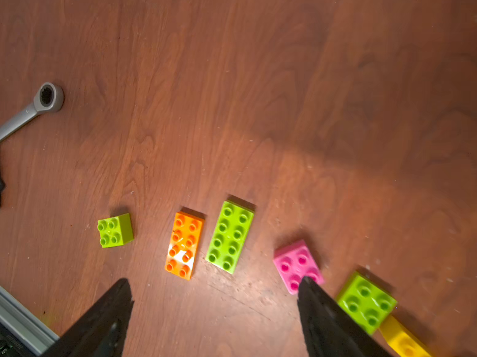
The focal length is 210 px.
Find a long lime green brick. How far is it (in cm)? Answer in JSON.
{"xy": [235, 220], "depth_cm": 20.8}
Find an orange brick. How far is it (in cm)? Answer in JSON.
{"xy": [187, 225], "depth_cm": 22.4}
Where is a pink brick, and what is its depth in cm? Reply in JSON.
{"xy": [294, 261], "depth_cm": 18.3}
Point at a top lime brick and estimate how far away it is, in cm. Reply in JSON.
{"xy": [363, 300], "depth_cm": 17.4}
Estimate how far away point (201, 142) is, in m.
0.228
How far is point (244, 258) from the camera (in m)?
0.216
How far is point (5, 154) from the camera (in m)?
0.323
